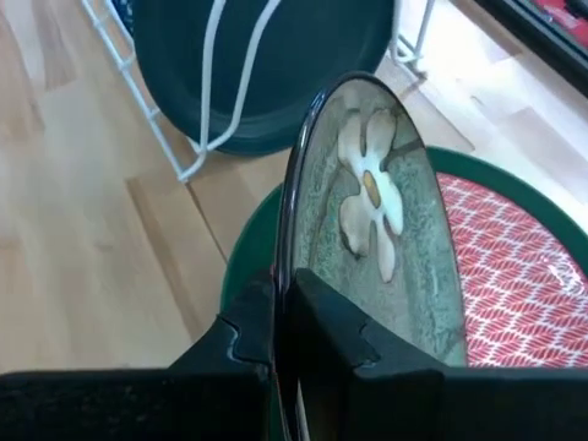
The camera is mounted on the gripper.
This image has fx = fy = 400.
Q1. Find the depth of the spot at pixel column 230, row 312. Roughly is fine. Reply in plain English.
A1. The spot at pixel column 230, row 312 is at a depth of 8 cm.

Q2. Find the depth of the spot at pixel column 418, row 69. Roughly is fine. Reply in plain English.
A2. The spot at pixel column 418, row 69 is at a depth of 39 cm.

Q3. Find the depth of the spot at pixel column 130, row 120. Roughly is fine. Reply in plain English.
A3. The spot at pixel column 130, row 120 is at a depth of 34 cm.

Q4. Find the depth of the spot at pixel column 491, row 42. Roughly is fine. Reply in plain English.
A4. The spot at pixel column 491, row 42 is at a depth of 41 cm.

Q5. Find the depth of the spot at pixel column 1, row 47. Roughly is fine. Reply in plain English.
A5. The spot at pixel column 1, row 47 is at a depth of 37 cm.

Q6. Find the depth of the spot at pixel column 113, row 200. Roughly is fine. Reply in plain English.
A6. The spot at pixel column 113, row 200 is at a depth of 30 cm.

